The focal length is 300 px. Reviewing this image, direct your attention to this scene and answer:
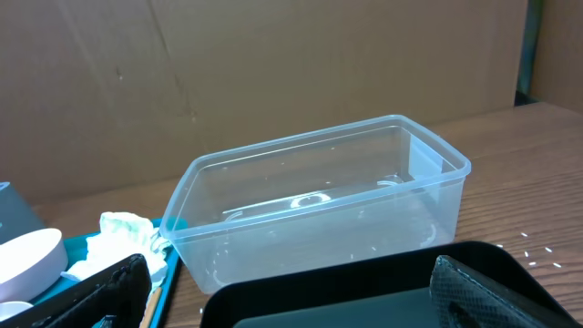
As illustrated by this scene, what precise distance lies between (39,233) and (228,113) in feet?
1.172

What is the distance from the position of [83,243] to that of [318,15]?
54.6 centimetres

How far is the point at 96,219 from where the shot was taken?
548 mm

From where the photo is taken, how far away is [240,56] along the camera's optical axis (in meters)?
0.544

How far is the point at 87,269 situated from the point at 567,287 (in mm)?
496

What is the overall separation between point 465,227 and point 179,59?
52.5 centimetres

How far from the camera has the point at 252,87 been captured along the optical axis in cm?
57.3

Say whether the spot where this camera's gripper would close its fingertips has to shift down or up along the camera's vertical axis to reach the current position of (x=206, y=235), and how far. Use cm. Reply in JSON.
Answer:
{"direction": "down", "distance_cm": 3.4}

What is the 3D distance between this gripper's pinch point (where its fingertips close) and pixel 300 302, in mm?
213

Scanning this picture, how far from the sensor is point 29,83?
548 mm

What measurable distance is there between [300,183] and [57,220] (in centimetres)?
49.1

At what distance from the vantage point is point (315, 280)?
0.276 metres

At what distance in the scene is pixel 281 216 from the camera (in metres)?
0.273

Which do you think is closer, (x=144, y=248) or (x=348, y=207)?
(x=348, y=207)

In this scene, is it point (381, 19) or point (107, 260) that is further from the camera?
point (381, 19)

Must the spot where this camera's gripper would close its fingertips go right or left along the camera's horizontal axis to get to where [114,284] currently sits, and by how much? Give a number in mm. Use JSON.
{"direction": "left", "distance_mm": 46}

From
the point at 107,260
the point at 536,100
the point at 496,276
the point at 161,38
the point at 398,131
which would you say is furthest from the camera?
the point at 536,100

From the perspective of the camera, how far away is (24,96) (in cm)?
55.8

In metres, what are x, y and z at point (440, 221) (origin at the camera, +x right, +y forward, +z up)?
(0.158, 0.306, -0.062)

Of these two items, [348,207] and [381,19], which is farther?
[381,19]

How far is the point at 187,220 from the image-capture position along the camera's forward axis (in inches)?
13.67

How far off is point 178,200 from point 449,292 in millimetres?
309

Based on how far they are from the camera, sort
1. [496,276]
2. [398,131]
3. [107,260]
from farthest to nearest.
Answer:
[398,131] > [107,260] > [496,276]

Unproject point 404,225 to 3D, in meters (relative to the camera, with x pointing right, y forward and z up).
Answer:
(0.118, 0.300, -0.064)

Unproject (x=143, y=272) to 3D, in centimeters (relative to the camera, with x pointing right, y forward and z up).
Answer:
(-4.6, 9.2, -3.5)

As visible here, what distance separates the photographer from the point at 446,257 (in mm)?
89

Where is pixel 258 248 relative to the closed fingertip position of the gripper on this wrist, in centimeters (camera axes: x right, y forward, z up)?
(-3.1, 20.2, -5.1)
